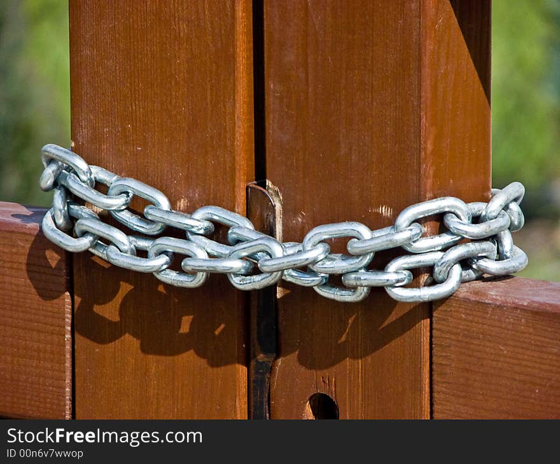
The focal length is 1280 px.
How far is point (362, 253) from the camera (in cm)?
65.1
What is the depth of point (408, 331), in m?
0.671
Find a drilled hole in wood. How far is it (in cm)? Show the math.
Position in the image: (321, 407)
Endpoints: (305, 406), (338, 408)
Apparent span = √((338 - 305)² + (408 - 406)²) = 33 px
Physical span ≈ 1.8 cm
Distance = focal length × physical span / apparent span = 1280 × 1.8 / 33 = 69.8 cm
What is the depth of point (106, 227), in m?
0.698
